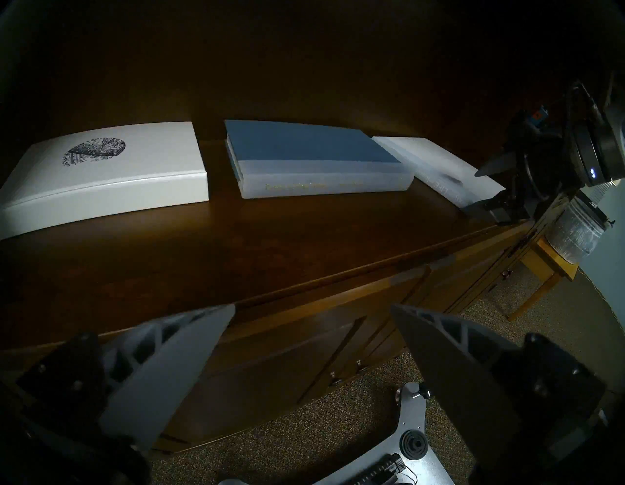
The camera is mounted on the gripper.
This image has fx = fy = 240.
Tell me the distance from the viewpoint to the point at (435, 246). Measure in cm. Leave out the unit.
27.3
What's the camera's distance to the point at (471, 259)? Measure in cm. Leave out the unit.
32.5
For this image, determine the depth of the point at (467, 291). Measure in cm. Leave out the unit.
51.9
What is the distance between the camera and the point at (354, 29)? Measure in cm. Leave out the unit.
31.5
How far is the point at (152, 76) from me, looking through this camera? Measure in cm. Leave out the unit.
25.0
